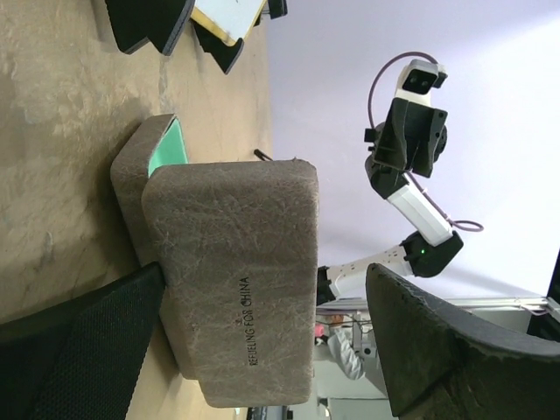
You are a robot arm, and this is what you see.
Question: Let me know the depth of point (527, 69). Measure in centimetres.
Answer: Around 91.9 cm.

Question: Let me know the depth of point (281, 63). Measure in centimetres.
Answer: Around 96.0 cm.

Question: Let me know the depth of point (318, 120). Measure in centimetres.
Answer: Around 100.9 cm.

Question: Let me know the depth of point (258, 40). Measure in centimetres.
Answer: Around 74.0 cm.

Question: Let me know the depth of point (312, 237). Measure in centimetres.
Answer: Around 13.4 cm.

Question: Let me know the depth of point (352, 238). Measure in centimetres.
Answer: Around 113.2 cm.

